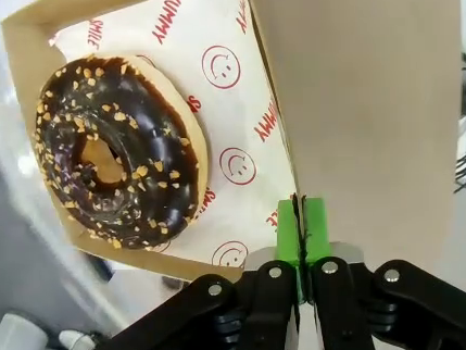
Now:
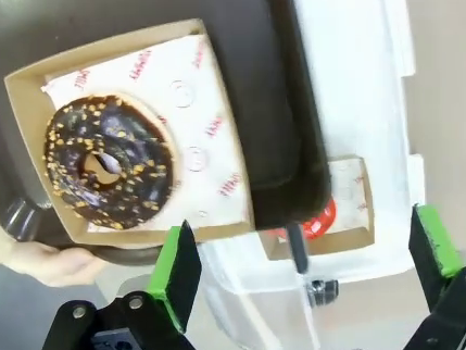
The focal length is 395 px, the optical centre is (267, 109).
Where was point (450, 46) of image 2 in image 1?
[296, 48]
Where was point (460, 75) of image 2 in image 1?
[309, 79]
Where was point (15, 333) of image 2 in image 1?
out of view
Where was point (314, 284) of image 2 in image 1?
hidden
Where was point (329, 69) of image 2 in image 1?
hidden
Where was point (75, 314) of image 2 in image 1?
on the gripper
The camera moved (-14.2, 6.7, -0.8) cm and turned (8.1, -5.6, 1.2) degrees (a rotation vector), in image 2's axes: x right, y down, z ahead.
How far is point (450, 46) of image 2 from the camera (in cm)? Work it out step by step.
Match in image 1: (296, 48)
Lens distortion: too large to triangulate
Depth by eye ≈ 42.1 cm
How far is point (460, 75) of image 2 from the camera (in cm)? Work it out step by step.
Match in image 1: (309, 79)
Lens distortion: too large to triangulate
Depth by eye ≈ 43.0 cm
